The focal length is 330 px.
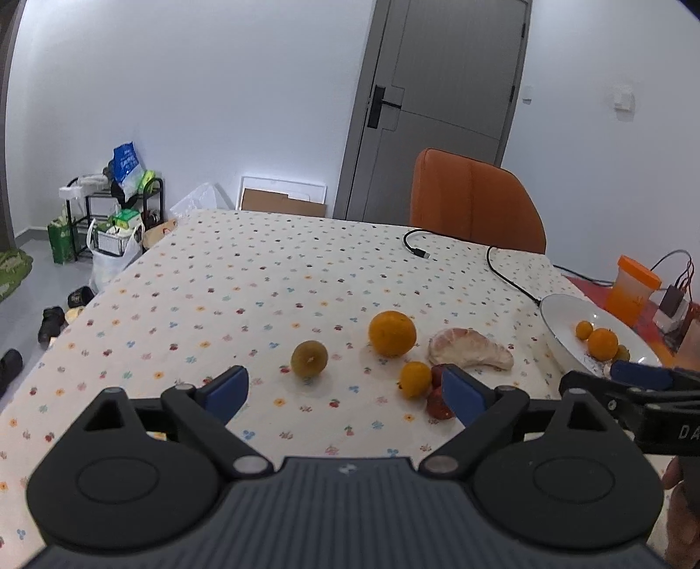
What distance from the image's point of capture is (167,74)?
49.88 inches

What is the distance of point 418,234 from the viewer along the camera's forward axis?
556 mm

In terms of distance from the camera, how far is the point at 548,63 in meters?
1.114

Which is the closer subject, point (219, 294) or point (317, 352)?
point (317, 352)

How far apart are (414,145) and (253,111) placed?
34.06 inches

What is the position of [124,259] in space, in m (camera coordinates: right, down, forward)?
(-1.079, -0.155, 1.296)

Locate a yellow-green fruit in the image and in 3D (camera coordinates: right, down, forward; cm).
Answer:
(309, 359), at (-2.6, 4.7, 22.1)

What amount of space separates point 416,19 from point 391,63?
0.313m

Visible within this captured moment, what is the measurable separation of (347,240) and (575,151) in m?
1.234

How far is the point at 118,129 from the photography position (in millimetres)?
1369

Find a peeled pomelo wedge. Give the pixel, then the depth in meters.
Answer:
[470,350], 0.273 meters

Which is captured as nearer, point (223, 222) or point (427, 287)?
point (427, 287)

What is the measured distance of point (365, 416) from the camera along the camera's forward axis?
20.9 centimetres

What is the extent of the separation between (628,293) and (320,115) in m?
1.548

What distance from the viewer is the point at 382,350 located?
259 mm

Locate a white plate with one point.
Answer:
(565,346)

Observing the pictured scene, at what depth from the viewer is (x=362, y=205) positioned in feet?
5.703

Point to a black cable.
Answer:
[419,252]

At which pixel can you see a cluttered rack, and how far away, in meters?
(114, 206), 1.521 meters

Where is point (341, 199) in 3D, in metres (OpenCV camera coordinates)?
(-0.039, -0.496, 1.713)

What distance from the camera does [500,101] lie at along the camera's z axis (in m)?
1.465

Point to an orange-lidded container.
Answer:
(632, 291)

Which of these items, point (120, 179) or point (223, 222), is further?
point (120, 179)
